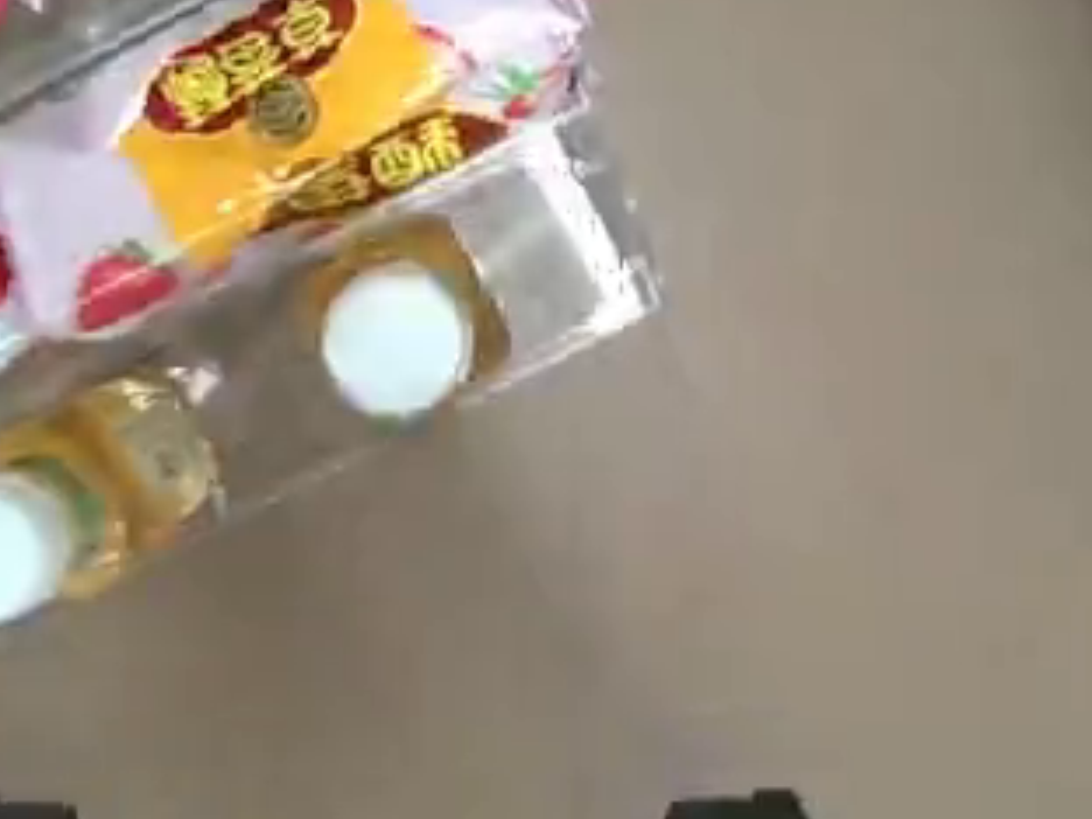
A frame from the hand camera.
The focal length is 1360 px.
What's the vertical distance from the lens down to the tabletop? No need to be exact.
21 inches.
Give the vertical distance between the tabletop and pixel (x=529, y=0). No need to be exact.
7 inches.
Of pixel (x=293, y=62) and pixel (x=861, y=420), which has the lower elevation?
Pixel (x=861, y=420).
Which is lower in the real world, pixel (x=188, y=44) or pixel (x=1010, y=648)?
Pixel (x=1010, y=648).
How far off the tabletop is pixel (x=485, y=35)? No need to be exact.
7 inches.
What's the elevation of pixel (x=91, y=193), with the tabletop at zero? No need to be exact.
7 inches.
